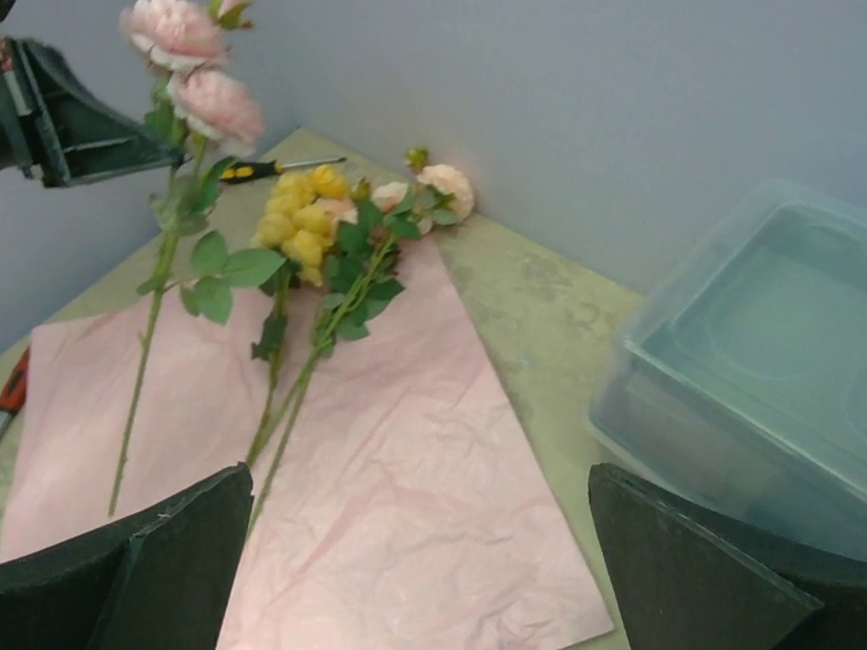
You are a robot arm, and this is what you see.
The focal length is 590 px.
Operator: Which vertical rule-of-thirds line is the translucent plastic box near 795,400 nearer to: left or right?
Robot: right
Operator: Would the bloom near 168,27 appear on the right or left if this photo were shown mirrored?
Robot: right
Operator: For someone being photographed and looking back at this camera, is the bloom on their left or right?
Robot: right
